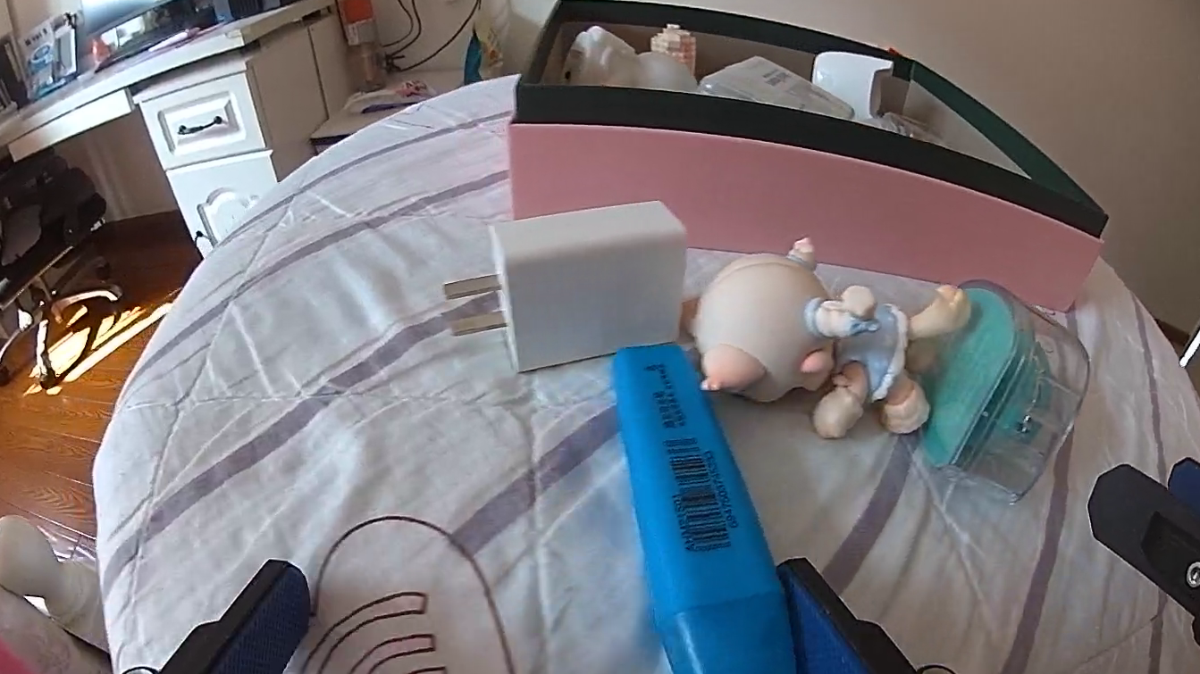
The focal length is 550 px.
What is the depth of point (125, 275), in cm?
150.7
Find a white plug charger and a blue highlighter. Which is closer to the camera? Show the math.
White plug charger: at (591, 295), depth ≈ 14.1 cm
Blue highlighter: at (701, 523), depth ≈ 10.5 cm
Comparison: 10.5 < 14.1
Closer: blue highlighter
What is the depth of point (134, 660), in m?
0.10
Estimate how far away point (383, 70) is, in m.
1.18
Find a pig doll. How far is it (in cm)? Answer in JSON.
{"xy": [803, 346], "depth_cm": 12.4}
